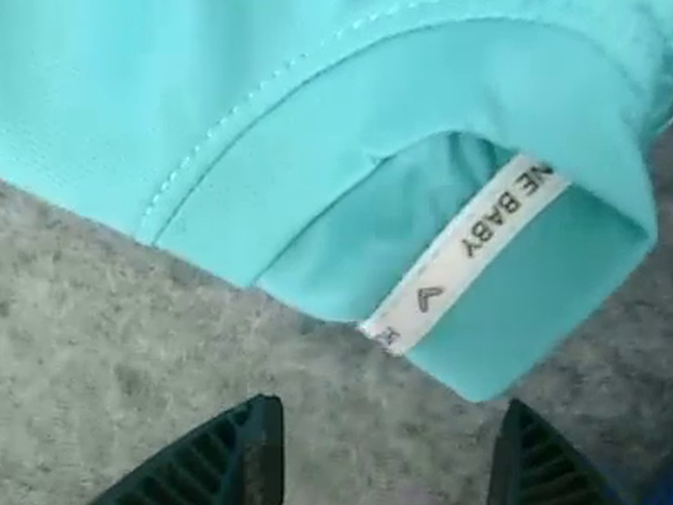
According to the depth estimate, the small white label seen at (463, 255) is six inches from the camera.
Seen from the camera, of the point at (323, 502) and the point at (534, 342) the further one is the point at (323, 502).
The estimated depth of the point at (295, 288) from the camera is six inches.
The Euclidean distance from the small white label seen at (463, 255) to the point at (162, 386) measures three inches.
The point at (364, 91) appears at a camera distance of six inches.
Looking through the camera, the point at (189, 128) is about six inches away.
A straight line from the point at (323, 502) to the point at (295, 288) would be three inches long.
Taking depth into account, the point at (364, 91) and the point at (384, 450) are four inches apart.
